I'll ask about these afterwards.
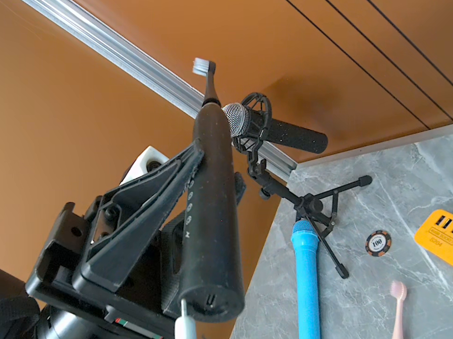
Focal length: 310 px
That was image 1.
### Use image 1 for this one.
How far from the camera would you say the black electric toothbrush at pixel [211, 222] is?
~12.7 centimetres

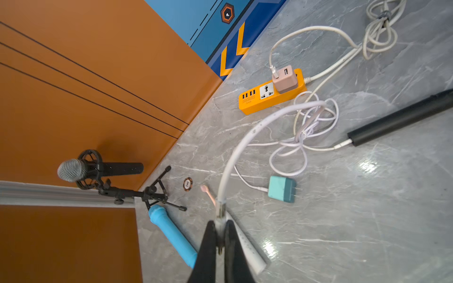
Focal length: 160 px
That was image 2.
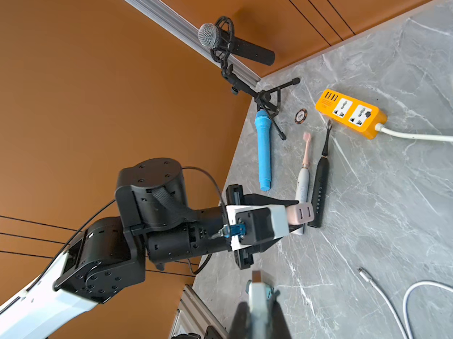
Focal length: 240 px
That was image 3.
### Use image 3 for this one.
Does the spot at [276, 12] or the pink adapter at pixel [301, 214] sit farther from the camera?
The spot at [276, 12]

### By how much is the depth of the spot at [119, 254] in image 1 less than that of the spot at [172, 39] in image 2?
28.5 centimetres

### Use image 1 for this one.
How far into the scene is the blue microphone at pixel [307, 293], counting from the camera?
~52.8 centimetres

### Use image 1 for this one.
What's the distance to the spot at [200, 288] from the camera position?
~10.6 centimetres

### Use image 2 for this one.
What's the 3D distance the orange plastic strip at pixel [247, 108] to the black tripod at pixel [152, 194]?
~36.0 centimetres

